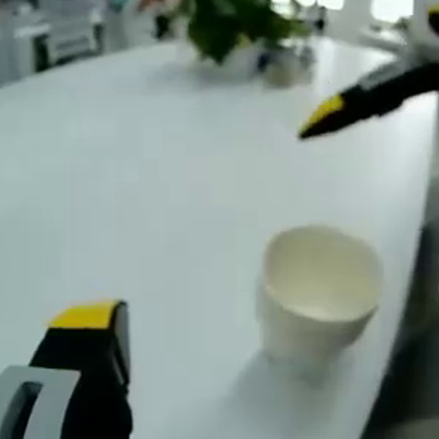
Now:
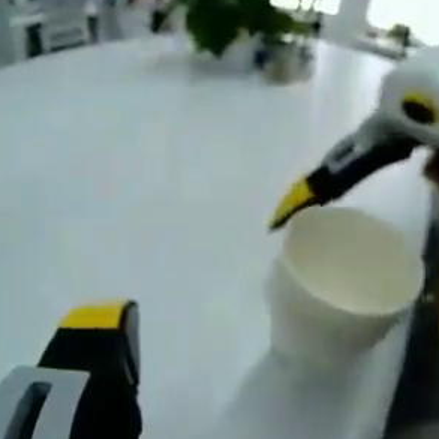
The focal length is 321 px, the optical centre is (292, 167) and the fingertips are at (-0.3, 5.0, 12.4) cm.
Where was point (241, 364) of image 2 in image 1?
[234, 363]
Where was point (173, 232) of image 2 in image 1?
[173, 242]
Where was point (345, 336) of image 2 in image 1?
[321, 340]
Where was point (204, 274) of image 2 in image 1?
[201, 281]
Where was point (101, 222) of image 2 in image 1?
[106, 234]
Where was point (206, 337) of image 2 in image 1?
[201, 339]
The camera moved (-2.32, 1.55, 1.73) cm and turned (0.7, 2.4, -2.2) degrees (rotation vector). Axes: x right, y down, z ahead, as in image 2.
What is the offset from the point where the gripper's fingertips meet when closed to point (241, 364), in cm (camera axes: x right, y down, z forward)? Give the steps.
In image 1: (234, 363)
Lens distortion: too large to triangulate
Depth ≈ 19.2 cm
Right of the camera ≈ -3.6 cm
Down from the camera ≈ 13.9 cm
Offset = (right, down, depth) - fingertips = (-3.6, 13.9, 19.2) - (-0.3, 5.0, 12.4) = (-3.3, 8.9, 6.8) cm
Would closing now pinch that exact spot? no
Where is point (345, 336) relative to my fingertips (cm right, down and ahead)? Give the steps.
In image 1: (321, 340)
Lens distortion: too large to triangulate
Depth ≈ 13.0 cm
Right of the camera ≈ 2.4 cm
Down from the camera ≈ 7.7 cm
Offset = (right, down, depth) - fingertips = (2.4, 7.7, 13.0) - (-0.3, 5.0, 12.4) = (2.7, 2.7, 0.6) cm
Would closing now pinch that exact spot? no
